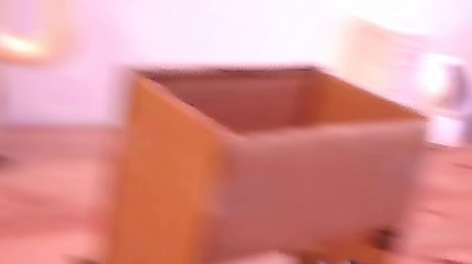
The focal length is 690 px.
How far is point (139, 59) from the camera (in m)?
0.756
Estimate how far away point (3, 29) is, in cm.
60.0
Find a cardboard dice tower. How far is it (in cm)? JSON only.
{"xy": [283, 160], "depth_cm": 34.3}
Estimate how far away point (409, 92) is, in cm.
83.7
